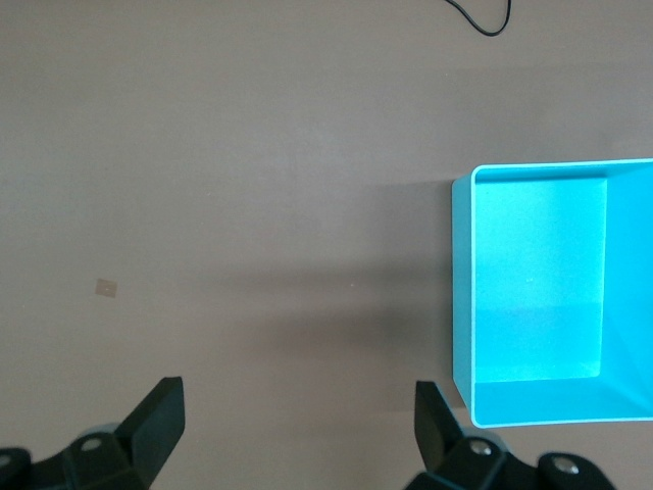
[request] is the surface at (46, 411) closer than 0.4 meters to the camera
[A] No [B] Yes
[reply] [A]
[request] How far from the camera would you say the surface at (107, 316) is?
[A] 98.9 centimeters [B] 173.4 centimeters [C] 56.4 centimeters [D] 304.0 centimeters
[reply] [C]
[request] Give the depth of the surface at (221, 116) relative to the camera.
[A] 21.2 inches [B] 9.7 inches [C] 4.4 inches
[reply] [A]
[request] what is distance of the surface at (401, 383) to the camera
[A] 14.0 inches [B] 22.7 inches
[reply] [B]
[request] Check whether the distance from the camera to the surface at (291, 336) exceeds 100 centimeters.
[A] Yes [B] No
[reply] [B]
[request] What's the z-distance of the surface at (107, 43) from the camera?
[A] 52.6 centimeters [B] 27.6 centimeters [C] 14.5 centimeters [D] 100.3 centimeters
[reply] [A]
